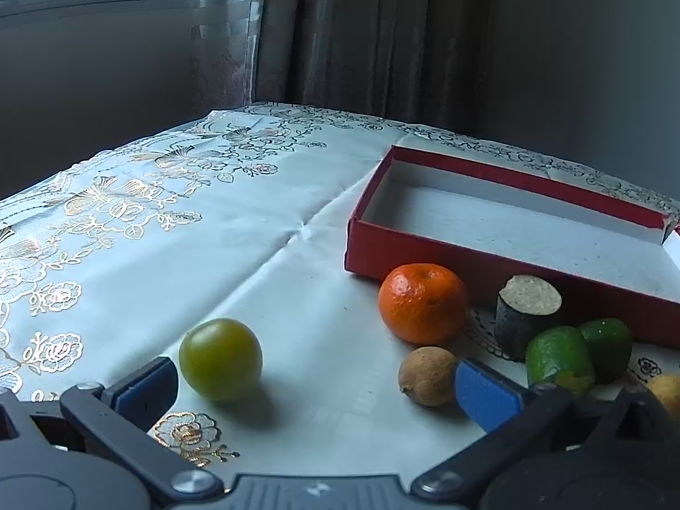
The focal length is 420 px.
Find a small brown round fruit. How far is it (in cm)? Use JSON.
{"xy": [428, 370], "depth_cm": 16.6}
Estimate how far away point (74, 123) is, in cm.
69.4
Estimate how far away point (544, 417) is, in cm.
7.9
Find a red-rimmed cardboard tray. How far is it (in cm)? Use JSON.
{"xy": [616, 258], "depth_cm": 30.1}
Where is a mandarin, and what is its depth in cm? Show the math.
Pixel: (421, 301)
Edges: (378, 303), (468, 303)
Span in pixels = 468 − 378 = 90 px
Real span ≈ 4.5 cm
Distance = focal length × real span / span in pixels = 420 × 4.5 / 90 = 21.0 cm
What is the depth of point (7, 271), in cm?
22.2
